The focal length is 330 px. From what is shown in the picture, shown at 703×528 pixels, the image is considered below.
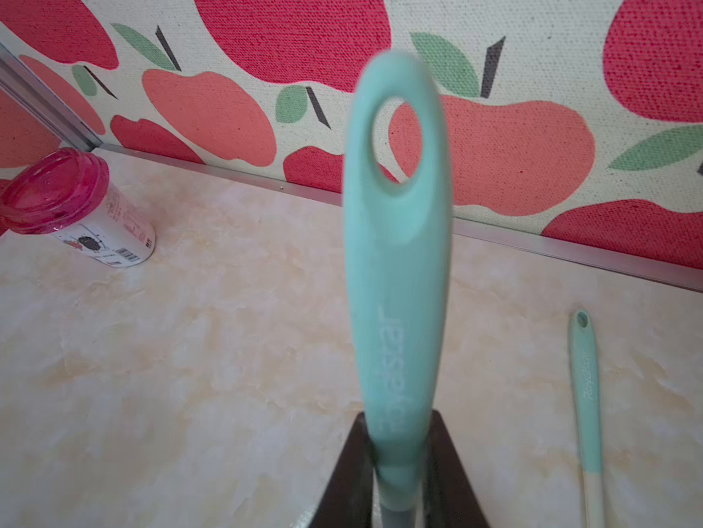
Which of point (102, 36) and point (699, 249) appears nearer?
point (699, 249)

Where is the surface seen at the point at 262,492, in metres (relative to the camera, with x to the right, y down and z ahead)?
(-0.066, 0.164, 0.283)

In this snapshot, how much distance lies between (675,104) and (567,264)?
0.145m

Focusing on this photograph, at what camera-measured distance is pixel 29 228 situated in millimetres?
350

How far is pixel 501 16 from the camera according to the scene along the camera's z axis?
0.203m

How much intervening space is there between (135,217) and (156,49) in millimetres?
173

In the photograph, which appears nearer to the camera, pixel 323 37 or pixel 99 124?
pixel 323 37

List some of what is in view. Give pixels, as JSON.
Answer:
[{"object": "grey spatula", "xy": [397, 262]}]

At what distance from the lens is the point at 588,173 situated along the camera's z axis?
26.2 centimetres

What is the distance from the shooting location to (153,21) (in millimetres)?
344

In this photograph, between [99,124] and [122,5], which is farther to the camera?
[99,124]

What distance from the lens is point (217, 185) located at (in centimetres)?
46.9

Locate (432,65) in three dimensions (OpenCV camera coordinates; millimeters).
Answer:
(65, -148, 251)

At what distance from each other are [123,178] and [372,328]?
584 mm

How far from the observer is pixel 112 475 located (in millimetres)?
323

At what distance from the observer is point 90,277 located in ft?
1.461

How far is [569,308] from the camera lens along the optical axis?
0.915 feet

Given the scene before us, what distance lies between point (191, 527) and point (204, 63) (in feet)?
1.282
